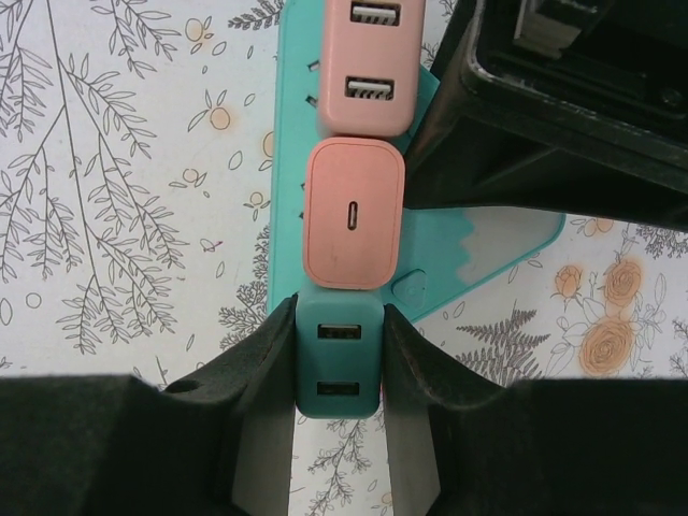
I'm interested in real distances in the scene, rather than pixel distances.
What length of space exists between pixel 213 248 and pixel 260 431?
0.13m

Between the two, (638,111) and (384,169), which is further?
(384,169)

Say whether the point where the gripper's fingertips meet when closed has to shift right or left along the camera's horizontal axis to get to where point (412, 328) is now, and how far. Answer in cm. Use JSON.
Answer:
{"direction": "right", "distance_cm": 1.9}

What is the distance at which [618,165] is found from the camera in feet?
0.28

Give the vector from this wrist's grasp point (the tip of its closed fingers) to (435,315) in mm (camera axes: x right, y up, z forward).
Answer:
(49, -12, 72)

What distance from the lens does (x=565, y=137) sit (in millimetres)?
82

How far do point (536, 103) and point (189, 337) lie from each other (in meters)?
0.17

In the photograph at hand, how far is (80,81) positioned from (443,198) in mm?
142

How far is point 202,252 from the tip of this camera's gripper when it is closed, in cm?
7.3

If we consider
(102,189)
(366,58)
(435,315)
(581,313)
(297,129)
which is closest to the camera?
(366,58)

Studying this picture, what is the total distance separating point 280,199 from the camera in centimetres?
15.1

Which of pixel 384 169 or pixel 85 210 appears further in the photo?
pixel 85 210

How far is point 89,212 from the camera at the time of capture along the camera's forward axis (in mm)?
170

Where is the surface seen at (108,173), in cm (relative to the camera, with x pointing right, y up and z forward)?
(-9.5, 3.3, 16.8)

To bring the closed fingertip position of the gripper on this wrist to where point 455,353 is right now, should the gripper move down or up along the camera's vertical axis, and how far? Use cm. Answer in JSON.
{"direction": "down", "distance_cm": 3.4}

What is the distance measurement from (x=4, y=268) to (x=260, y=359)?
14.0 cm

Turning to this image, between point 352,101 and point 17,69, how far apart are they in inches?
5.15

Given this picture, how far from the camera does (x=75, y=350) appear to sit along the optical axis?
7.11 inches

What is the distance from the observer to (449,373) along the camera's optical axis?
0.08 meters

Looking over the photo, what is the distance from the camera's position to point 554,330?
24.4 cm

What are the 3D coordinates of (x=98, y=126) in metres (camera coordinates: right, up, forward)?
(-0.097, 0.051, 0.163)

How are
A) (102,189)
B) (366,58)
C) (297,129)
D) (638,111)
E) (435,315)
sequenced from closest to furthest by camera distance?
(638,111)
(366,58)
(297,129)
(102,189)
(435,315)

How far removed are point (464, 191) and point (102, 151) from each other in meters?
0.14

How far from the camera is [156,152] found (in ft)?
0.56

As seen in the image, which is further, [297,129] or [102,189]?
[102,189]

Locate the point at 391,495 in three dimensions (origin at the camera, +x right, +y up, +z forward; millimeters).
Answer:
(10, -51, 89)

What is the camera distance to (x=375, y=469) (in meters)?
0.23
